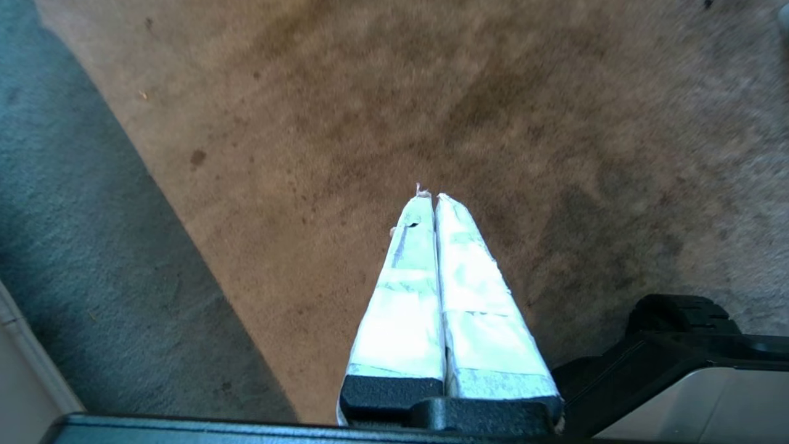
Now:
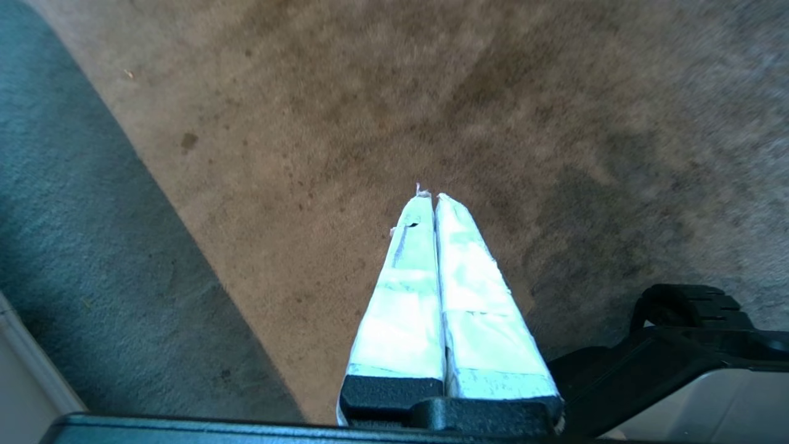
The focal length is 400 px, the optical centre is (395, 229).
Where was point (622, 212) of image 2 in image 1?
[613, 225]
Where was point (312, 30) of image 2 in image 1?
[317, 54]
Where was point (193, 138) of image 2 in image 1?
[202, 155]
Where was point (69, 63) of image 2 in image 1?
[87, 85]
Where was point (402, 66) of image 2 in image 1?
[401, 88]
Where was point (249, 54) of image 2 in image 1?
[257, 76]
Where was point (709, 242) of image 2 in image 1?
[698, 255]
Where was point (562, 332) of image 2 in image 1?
[558, 343]
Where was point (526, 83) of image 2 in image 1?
[519, 104]
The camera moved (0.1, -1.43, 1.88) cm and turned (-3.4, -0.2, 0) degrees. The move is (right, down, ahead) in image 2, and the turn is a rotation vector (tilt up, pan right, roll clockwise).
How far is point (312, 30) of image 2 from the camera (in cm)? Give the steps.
In image 1: (317, 54)
Lens distortion: small
Corrected for the turn = (317, 54) rotated by (3.4, 0.2, 0) degrees = (316, 25)
Shift in y = 25 - 30 = -5 px, too small to triangulate
Depth: about 49.8 cm
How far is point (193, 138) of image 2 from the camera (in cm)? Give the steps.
In image 1: (202, 155)
Lens distortion: small
Corrected for the turn = (202, 155) rotated by (3.4, 0.2, 0) degrees = (201, 130)
Shift in x = 201 - 193 = 8 px, too small to triangulate
Depth: about 52.3 cm
